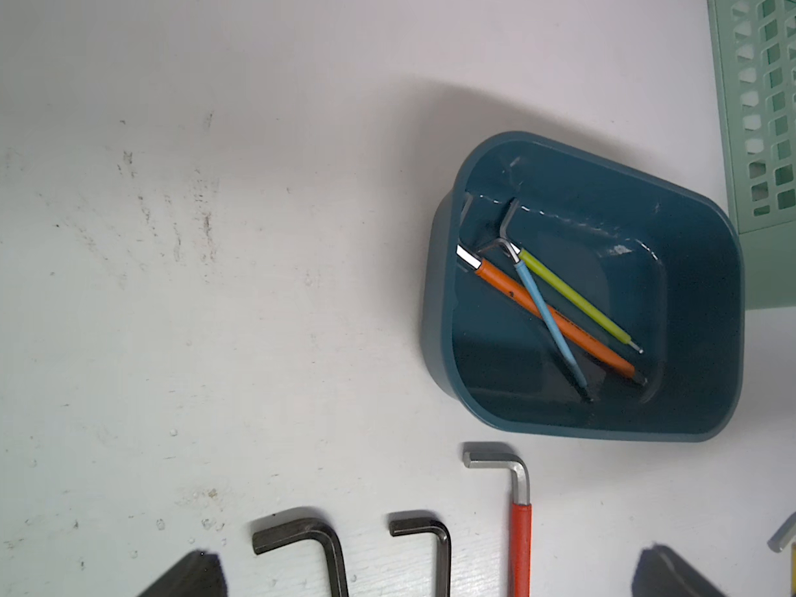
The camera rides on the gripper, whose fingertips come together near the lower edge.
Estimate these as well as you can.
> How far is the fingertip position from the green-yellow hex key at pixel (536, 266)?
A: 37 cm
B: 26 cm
B
